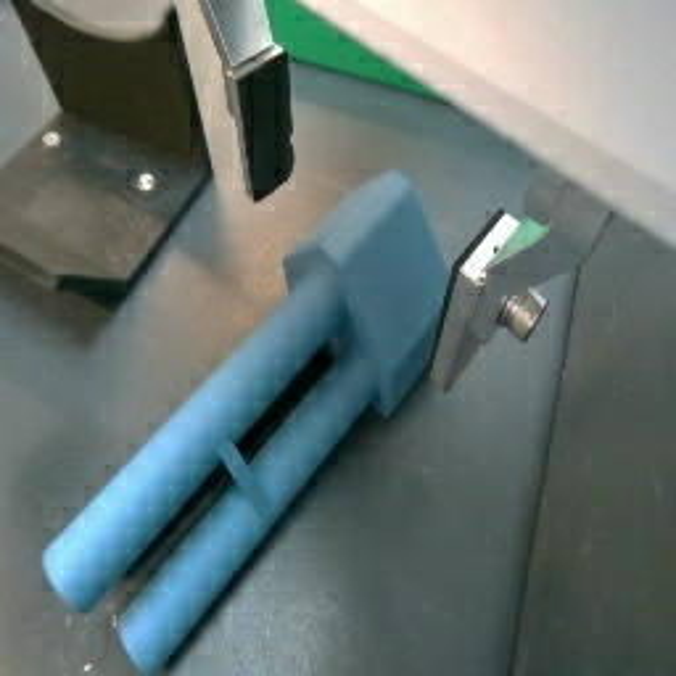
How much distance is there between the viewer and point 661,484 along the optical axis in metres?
0.129

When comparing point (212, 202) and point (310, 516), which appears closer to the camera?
point (310, 516)

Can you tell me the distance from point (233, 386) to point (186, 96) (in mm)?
142

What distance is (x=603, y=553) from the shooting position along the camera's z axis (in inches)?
5.14

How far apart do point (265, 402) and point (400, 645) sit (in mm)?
79

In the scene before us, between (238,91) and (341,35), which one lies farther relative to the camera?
(341,35)

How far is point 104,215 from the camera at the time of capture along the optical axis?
230 mm

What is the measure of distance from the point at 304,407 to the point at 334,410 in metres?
0.011

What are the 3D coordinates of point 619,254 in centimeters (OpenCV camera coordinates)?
(13.5, -2.9, 19.0)

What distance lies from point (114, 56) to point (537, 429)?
25.5cm

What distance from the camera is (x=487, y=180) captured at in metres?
0.245

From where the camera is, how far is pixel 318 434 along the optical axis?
15.8 centimetres

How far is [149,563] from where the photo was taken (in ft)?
0.516

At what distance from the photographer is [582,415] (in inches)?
6.35

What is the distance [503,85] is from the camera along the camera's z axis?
67mm

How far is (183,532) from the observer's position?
6.39 inches

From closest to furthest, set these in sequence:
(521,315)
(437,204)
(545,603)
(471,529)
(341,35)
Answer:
(521,315), (545,603), (471,529), (437,204), (341,35)

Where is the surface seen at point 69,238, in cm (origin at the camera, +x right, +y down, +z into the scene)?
(-14.2, -4.1, 22.3)

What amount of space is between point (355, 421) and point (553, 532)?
0.265 feet

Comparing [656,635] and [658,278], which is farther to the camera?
[658,278]

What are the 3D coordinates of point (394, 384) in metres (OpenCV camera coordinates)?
(0.025, 0.013, 0.160)

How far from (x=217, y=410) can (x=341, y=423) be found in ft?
0.169

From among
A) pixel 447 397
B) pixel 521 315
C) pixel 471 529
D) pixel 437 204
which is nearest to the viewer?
pixel 521 315
